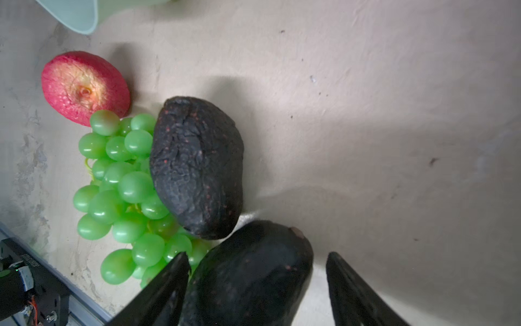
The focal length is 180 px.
First claim: the dark bumpy avocado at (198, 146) is not nearer the camera than the red apple. Second claim: the red apple is not nearer the camera than the dark bumpy avocado. Which is accurate, the first claim or the second claim?

The second claim

Turning the picture a quarter turn clockwise, is the dark bumpy avocado then above or below the red apple?

Below

If you number the objects in this photo along a horizontal line so that the dark bumpy avocado gets a larger number than the red apple, do you start counting from the right or left?

Left

Which wording, closer to or farther from, turns 'the red apple is ___ the lens than the dark bumpy avocado' into a correct statement?

Farther from

Reading the picture downward from its upper edge, which comes last, the red apple or the dark bumpy avocado?

The dark bumpy avocado

